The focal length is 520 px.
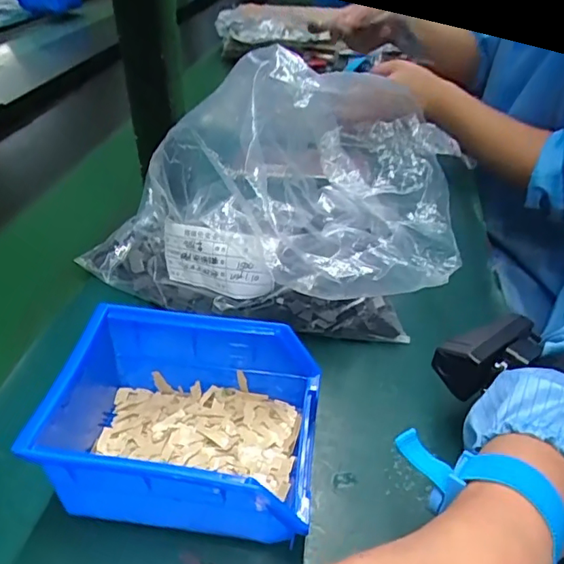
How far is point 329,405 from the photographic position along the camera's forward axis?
355 millimetres

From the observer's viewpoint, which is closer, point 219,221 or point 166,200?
point 219,221

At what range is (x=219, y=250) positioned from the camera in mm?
387

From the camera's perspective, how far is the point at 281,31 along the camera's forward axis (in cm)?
106.6

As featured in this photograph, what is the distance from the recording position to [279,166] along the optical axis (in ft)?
1.16

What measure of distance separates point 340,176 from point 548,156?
25.0 centimetres

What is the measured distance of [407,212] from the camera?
1.393 feet

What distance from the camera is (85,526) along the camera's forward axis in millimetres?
283

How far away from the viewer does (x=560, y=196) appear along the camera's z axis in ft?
1.83

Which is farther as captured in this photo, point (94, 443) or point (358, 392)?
point (358, 392)

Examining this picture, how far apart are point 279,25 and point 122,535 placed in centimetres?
103.2

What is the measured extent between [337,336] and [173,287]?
0.449ft

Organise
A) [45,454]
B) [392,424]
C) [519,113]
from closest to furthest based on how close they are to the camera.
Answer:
1. [45,454]
2. [392,424]
3. [519,113]

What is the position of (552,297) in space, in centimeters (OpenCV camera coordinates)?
(35.3, 2.1, 68.3)

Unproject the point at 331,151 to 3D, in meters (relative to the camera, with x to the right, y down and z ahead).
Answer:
(0.044, -0.118, 0.472)

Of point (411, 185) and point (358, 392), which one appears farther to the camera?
point (411, 185)

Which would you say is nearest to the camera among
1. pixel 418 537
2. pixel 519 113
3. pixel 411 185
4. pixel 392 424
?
pixel 418 537

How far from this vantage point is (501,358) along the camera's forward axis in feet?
1.01

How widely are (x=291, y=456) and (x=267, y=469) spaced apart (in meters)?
0.02

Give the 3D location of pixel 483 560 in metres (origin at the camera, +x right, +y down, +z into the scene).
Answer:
(0.067, 0.093, 0.174)

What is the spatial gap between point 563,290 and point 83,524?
62.8cm

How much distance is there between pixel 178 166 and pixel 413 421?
248 millimetres

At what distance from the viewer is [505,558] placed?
0.579 feet
